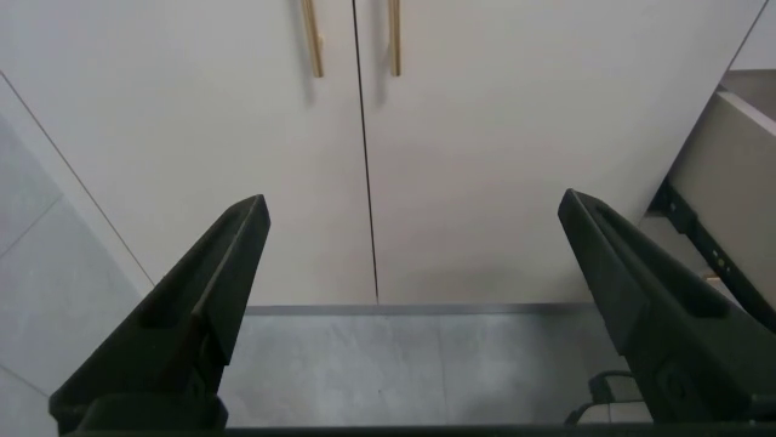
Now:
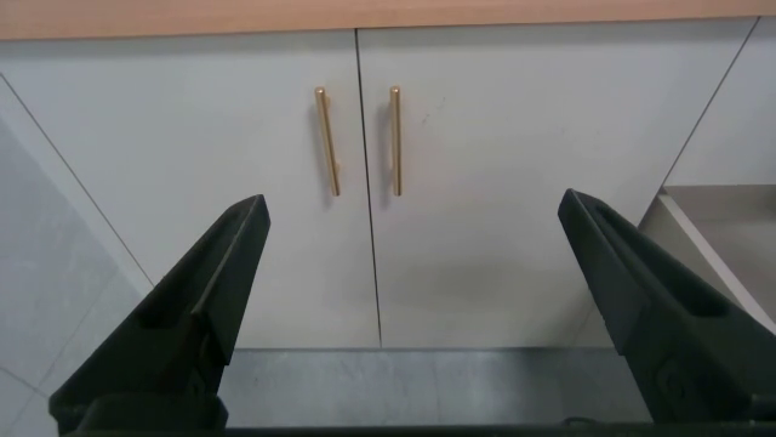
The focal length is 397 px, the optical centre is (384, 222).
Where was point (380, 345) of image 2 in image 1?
[376, 302]
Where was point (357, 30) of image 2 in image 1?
out of view
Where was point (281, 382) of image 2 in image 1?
[264, 348]
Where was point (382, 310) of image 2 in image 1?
[378, 253]
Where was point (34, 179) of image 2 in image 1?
out of view
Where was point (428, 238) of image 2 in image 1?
[432, 151]
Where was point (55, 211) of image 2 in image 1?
out of view
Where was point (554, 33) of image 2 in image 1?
out of view
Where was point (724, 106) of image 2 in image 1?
out of view
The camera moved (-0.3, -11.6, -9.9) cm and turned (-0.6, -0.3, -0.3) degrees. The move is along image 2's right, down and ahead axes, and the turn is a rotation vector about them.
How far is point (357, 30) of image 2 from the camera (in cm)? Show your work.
Same point in image 1: out of view, so can't triangulate
Depth by eye ~ 38.2 cm
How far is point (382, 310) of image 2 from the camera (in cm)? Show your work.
Same point in image 1: (378, 253)
Lens distortion: small
Corrected for the turn = (378, 253) rotated by (0.6, 0.3, 0.3) degrees = (380, 249)
Shift in y = 249 - 310 = -61 px
Pixels from centre = 249 - 222 = 27 px
Depth = (focal length * move down - pixels from centre * move ahead) / shift = (397 * (-11.6) - 27 * (-9.9)) / (-61) = (-4605.2 - (-267.3)) / (-61) = -4337.9 / (-61) = 71.1 cm
